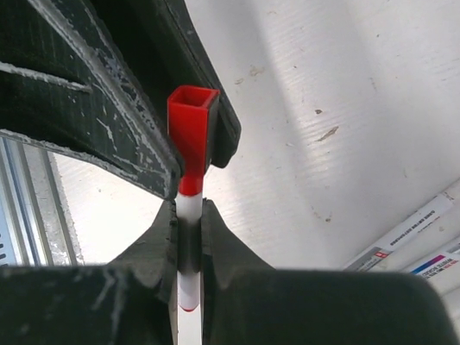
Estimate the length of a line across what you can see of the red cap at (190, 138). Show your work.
Physical size ≈ 3.3 cm
Endpoints: (186, 195), (194, 86)
Size in pixels = √((194 - 186)² + (195 - 86)²) = 109 px
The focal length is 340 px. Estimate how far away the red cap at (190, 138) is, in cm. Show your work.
Depth = focal length · physical size / size in pixels = 340 · 3.3 / 109 = 10.3 cm
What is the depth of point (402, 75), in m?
0.205
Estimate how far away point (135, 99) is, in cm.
8.5
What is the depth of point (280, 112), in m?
0.235
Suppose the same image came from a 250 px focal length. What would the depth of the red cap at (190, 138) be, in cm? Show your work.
Depth = focal length · physical size / size in pixels = 250 · 3.3 / 109 = 7.6 cm
